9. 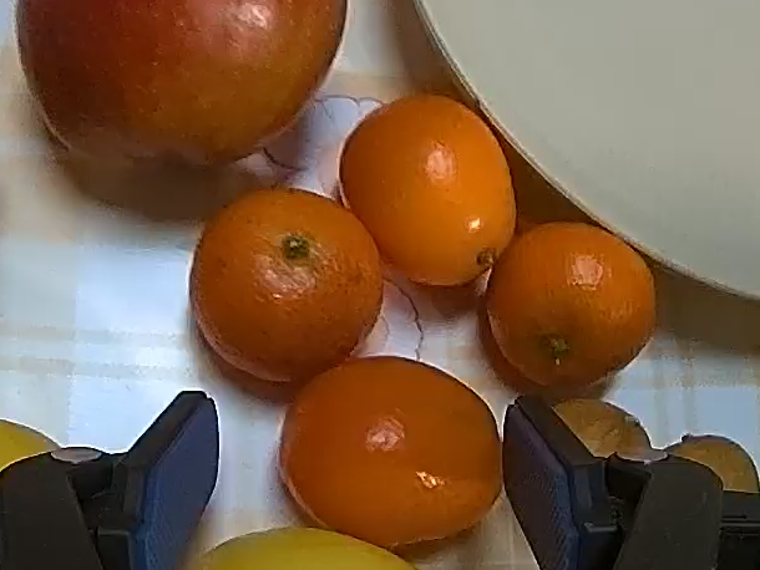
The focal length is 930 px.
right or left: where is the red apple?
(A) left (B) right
A
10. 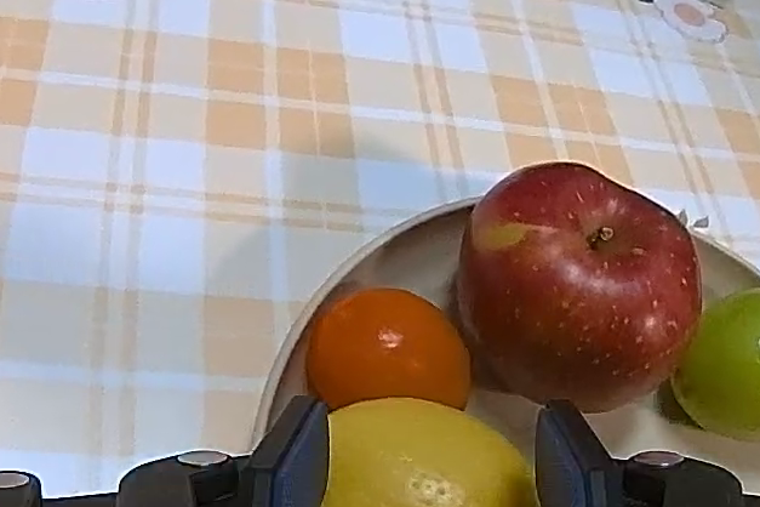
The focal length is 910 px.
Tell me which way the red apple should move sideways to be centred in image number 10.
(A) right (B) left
B
